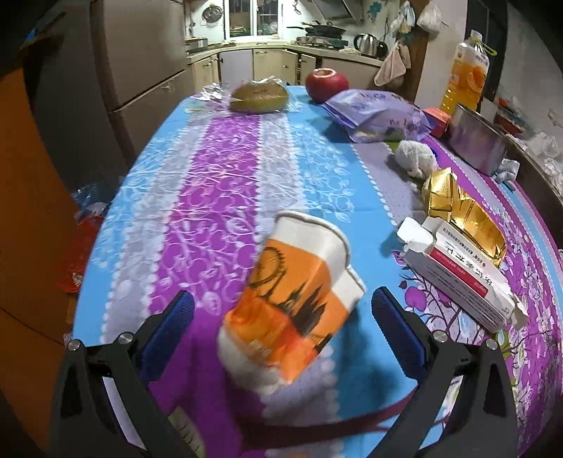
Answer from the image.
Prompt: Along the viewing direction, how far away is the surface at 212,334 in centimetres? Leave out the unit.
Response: 11.1

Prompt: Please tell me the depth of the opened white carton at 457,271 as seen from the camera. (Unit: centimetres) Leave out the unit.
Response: 11.5

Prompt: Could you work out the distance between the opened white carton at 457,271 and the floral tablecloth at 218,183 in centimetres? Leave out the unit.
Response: 21.2

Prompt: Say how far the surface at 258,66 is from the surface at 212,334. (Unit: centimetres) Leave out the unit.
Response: 287.2

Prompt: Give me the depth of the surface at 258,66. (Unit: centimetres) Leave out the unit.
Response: 205.8

